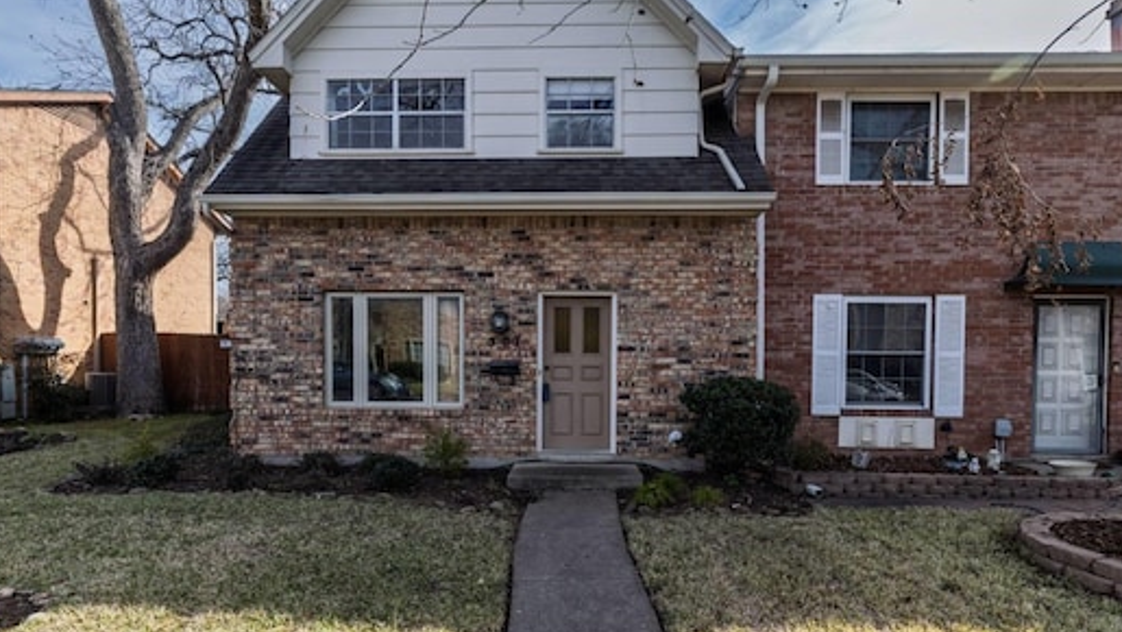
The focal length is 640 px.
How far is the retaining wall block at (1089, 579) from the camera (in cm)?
438.7
